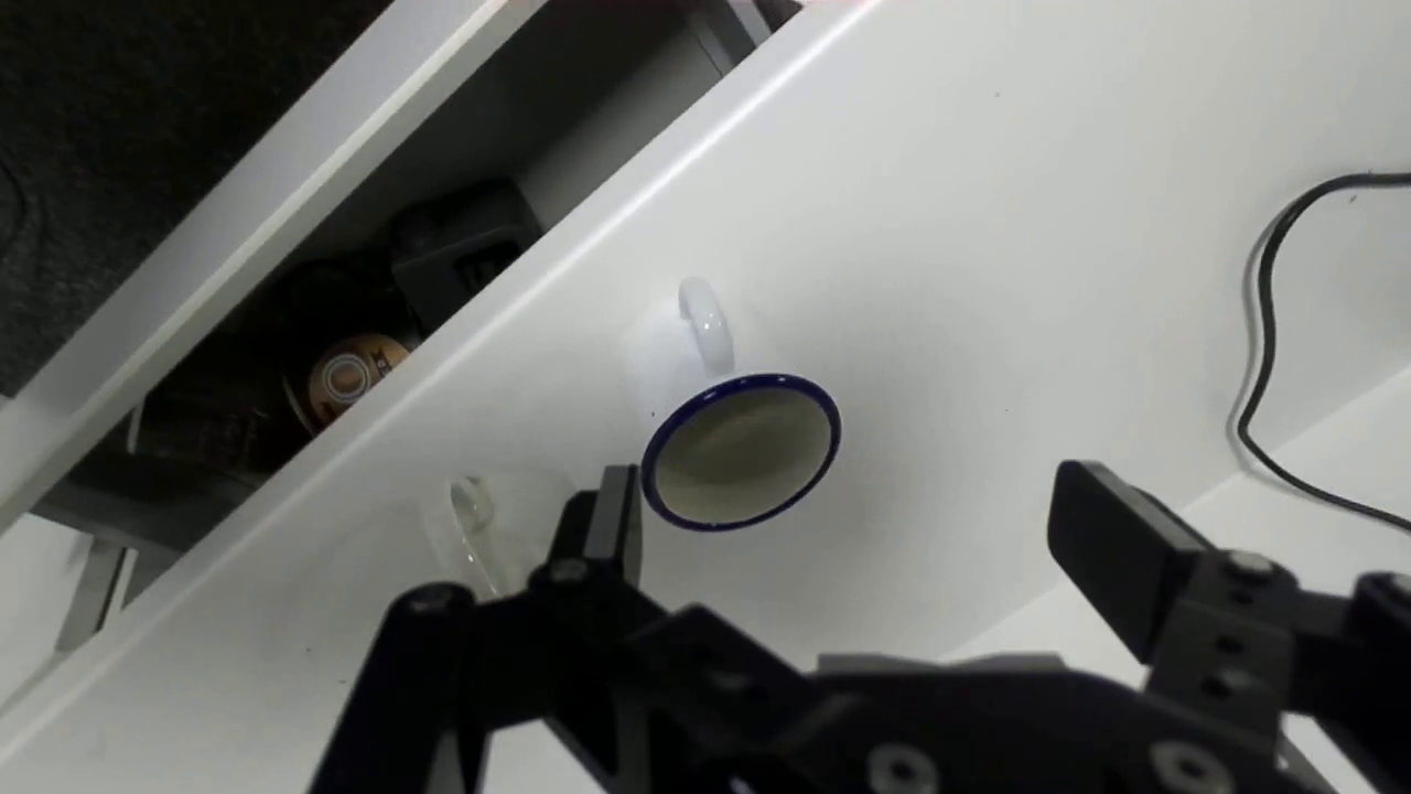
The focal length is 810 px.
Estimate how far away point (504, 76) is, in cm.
47.8
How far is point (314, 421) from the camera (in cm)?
49.9
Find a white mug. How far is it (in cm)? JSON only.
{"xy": [742, 420], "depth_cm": 34.9}
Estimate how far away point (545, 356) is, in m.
0.38
